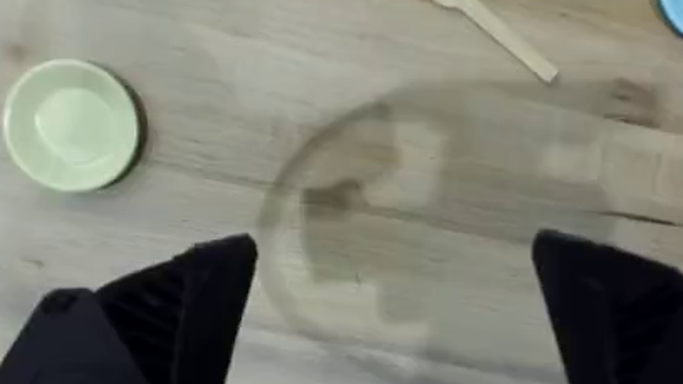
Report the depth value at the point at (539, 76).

It's about 15.0 inches away.

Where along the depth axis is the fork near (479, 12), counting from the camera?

14.7 inches from the camera.

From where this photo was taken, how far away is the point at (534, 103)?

Roughly 15.1 inches from the viewpoint.

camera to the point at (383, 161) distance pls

Roughly 15.4 inches.

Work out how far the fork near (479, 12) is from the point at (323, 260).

Somewhere around 7.3 inches.

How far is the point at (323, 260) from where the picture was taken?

Depth: 15.7 inches.

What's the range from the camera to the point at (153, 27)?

That's 15.3 inches.

